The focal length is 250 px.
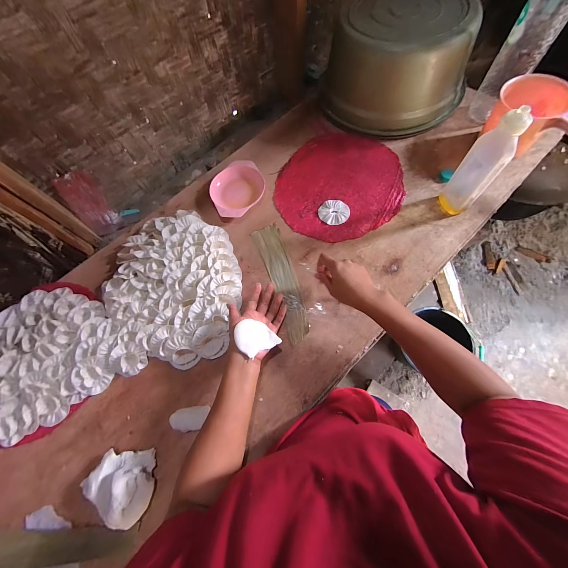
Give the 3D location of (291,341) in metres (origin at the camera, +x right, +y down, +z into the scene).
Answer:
(0.016, 0.121, 0.523)

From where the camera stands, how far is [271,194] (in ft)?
2.23

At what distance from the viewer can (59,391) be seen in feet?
1.67

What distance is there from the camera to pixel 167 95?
2.253 feet

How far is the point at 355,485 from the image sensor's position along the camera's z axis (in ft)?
0.78

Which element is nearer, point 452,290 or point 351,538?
point 351,538

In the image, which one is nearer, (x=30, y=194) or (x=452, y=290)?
(x=30, y=194)

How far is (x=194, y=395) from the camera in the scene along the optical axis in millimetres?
503

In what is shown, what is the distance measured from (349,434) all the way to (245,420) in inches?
7.08

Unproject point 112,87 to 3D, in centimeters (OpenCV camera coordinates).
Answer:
(-41.8, -48.0, 60.6)

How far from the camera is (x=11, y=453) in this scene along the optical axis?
484 millimetres

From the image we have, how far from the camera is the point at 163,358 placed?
0.52 metres

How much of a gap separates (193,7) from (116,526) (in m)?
1.07

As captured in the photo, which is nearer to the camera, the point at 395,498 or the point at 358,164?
the point at 395,498

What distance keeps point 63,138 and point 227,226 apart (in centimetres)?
44.7

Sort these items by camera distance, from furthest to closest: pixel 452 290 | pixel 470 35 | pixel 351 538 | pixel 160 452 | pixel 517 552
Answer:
pixel 452 290 → pixel 470 35 → pixel 160 452 → pixel 351 538 → pixel 517 552

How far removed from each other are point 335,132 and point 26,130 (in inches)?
29.49

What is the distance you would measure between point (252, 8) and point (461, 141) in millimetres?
681

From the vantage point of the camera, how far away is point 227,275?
570 millimetres

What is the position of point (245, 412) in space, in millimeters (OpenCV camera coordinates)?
(-62, 210, 406)

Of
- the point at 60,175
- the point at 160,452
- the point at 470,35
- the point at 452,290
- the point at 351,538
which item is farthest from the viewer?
the point at 452,290

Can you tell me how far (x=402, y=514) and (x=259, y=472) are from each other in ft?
0.48

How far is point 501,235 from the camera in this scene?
1564 millimetres
